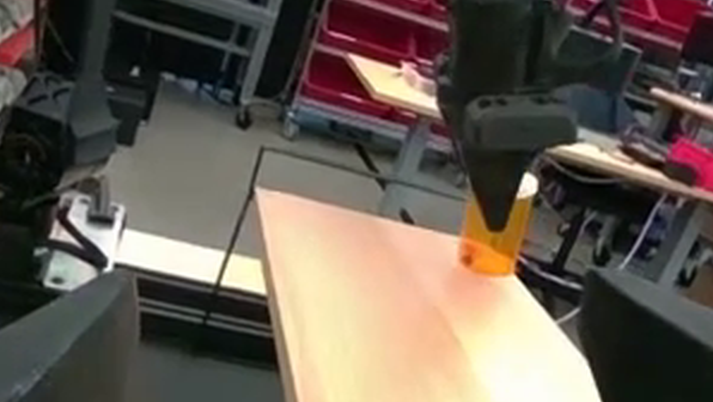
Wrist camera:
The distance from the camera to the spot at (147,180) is 316cm.
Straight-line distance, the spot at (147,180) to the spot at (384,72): 108cm.
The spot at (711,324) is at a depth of 9cm.
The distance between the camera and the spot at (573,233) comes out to 337cm.
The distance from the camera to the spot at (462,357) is 43cm.
